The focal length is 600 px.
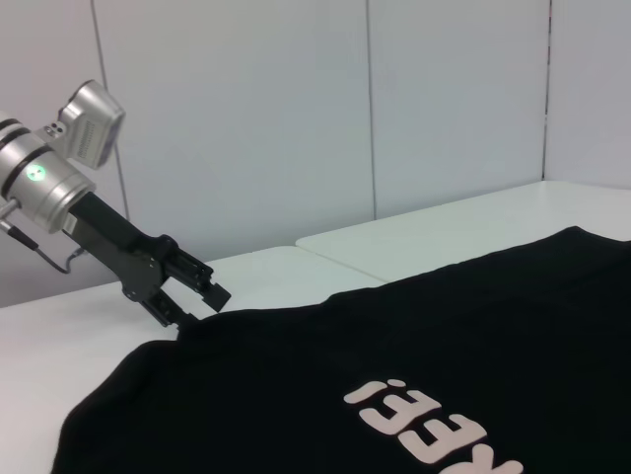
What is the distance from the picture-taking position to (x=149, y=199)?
31.59 inches

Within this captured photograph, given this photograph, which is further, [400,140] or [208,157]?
[400,140]

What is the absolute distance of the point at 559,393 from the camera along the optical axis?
0.436 meters

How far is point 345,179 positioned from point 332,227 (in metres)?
0.079

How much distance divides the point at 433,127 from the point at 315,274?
1.316 feet

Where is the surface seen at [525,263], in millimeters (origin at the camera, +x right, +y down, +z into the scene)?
(242, 30, 716)

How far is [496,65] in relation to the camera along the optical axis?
1033 millimetres

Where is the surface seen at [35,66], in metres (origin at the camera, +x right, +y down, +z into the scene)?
(-0.335, -0.201, 0.707)

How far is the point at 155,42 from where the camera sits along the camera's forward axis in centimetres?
76.2

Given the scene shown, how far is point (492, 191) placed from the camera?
109.9 centimetres

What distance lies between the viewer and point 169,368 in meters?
0.498

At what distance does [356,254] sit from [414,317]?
9.00 inches

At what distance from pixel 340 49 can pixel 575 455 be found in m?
0.671

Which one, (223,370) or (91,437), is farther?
(223,370)

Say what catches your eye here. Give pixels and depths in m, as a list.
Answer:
- white wall panels [296, 118]: 0.875 m

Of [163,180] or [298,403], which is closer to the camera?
[298,403]

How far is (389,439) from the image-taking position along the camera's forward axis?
392mm

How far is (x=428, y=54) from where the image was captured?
3.149 ft
